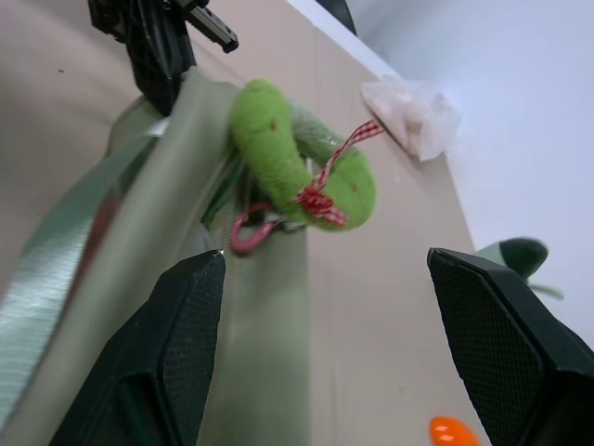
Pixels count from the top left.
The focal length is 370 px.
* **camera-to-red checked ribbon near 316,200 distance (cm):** 14.8
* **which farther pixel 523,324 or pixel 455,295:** pixel 455,295
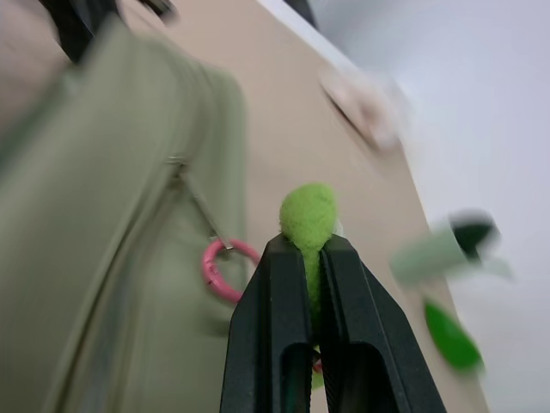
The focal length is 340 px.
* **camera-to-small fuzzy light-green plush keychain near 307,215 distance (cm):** 8.3
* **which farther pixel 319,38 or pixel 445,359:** pixel 319,38
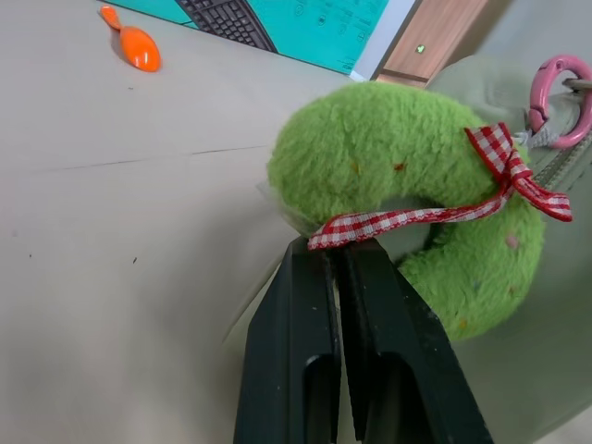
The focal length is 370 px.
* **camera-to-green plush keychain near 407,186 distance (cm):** 9.1
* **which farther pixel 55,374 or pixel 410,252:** pixel 55,374
